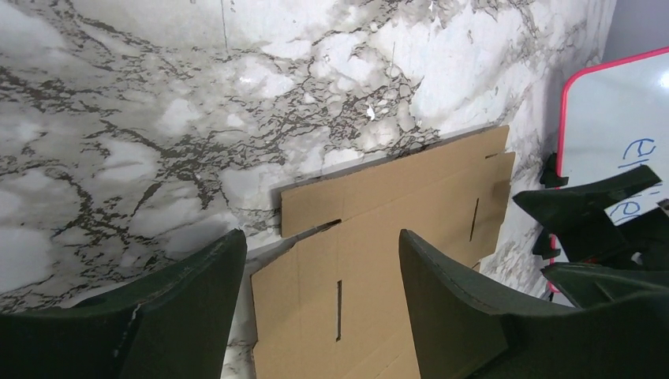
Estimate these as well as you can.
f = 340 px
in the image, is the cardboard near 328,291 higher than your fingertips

No.

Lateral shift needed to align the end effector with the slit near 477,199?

From here, 5.8 in to the right.

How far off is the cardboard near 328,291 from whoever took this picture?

Approximately 8.3 in.

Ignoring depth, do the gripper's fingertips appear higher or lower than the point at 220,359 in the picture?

In the picture, the gripper's fingertips appear higher than the point at 220,359.

